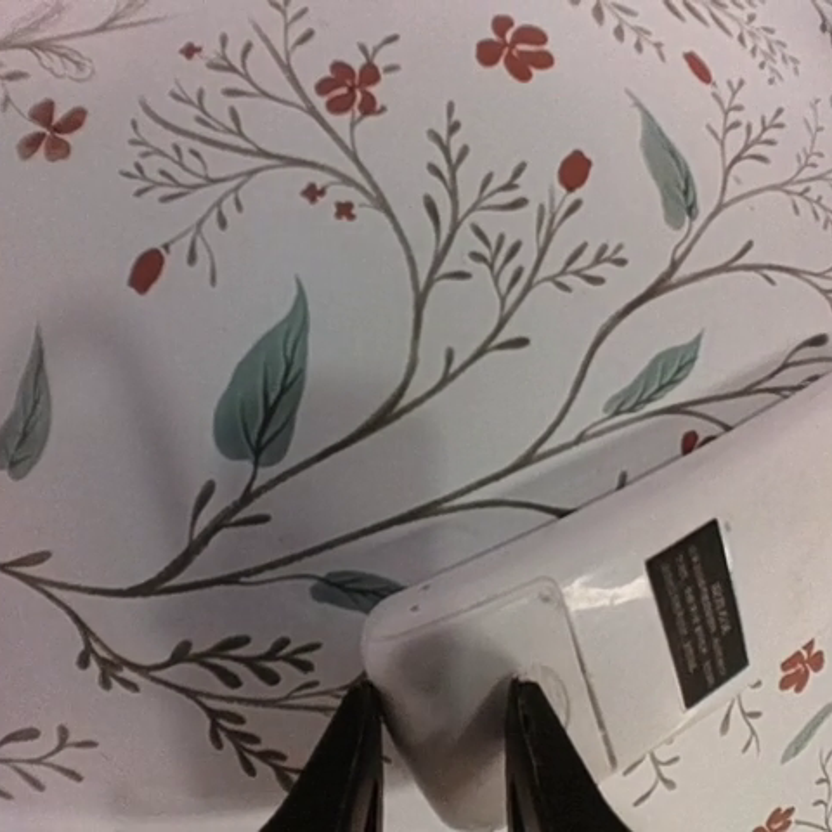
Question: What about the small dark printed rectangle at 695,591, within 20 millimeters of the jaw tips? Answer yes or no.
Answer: No.

